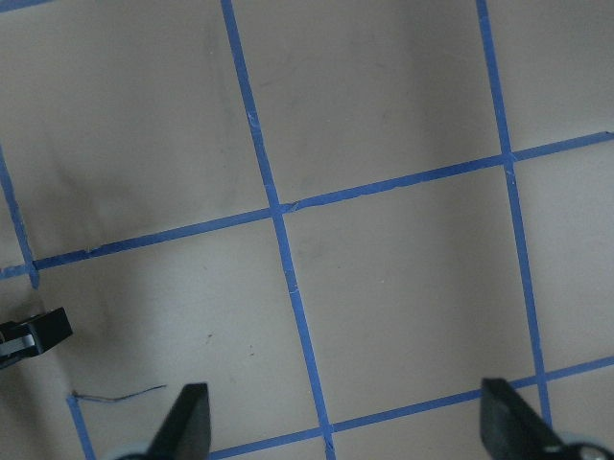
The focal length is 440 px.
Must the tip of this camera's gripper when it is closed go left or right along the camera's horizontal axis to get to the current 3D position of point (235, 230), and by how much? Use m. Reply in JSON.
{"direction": "left", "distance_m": 0.088}

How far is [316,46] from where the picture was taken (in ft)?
1.39

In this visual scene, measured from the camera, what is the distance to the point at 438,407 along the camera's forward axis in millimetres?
478

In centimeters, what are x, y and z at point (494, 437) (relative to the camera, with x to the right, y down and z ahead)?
(5.5, 6.4, 13.4)

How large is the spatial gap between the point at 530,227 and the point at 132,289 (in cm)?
41.0

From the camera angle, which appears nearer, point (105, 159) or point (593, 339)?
point (105, 159)

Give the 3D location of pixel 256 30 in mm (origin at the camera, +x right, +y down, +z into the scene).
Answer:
(-53, -186, 419)

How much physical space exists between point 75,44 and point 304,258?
0.972ft

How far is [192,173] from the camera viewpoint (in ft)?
1.42

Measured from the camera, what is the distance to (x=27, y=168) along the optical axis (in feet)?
1.39

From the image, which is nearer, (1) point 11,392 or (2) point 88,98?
(2) point 88,98

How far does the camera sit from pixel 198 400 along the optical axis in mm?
132

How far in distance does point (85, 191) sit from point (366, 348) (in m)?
0.32

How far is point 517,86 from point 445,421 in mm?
358

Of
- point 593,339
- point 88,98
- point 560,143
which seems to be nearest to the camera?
point 88,98

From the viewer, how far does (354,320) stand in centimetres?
46.1

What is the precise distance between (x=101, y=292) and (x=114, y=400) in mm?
114

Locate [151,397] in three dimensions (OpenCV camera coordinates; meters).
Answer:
(-0.168, 0.177, 0.459)

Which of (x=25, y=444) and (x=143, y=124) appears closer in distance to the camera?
(x=143, y=124)

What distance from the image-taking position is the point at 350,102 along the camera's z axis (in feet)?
1.42

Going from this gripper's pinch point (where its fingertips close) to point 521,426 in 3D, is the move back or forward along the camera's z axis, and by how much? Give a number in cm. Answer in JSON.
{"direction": "back", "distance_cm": 4.2}

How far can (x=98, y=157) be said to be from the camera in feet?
1.40

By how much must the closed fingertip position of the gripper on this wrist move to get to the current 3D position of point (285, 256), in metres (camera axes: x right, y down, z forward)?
(-0.038, -0.030, 0.289)

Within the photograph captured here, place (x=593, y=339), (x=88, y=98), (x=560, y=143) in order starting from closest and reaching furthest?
(x=88, y=98) → (x=560, y=143) → (x=593, y=339)

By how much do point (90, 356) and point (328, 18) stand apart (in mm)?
409

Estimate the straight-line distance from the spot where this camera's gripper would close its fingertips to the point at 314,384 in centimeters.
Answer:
32.5

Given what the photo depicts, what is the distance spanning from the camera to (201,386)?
14.3cm
